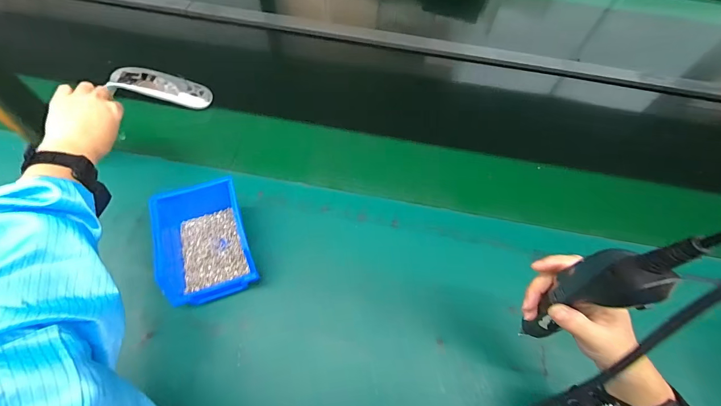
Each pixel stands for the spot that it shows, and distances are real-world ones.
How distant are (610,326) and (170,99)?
2.281 feet

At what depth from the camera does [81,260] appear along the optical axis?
276 mm

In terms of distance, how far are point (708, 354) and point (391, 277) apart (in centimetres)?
48.3

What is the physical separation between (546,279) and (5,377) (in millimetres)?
411

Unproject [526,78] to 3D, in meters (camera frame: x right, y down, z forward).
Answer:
(0.687, -0.513, 1.349)

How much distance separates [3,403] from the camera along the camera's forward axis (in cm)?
19.0

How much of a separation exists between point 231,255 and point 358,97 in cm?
80.2

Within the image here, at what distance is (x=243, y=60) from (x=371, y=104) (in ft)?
1.407

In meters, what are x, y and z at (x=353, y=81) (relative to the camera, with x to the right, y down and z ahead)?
(-0.024, -0.405, 1.085)

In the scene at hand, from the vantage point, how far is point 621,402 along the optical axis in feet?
1.023

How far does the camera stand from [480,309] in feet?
1.512

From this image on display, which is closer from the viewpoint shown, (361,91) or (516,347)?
(516,347)

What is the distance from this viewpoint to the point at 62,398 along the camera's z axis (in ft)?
0.672

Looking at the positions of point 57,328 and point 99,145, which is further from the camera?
point 99,145

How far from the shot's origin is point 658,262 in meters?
0.199

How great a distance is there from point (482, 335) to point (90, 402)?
42.3 centimetres

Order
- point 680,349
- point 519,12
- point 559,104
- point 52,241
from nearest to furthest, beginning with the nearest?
1. point 52,241
2. point 680,349
3. point 559,104
4. point 519,12

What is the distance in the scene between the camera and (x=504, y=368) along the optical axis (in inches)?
16.85

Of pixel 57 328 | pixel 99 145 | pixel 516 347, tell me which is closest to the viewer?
pixel 57 328

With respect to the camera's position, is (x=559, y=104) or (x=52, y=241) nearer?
(x=52, y=241)

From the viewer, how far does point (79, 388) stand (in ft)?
0.694

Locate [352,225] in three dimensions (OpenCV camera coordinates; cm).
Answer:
(-1.3, 3.4, 50.0)

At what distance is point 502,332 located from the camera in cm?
45.6
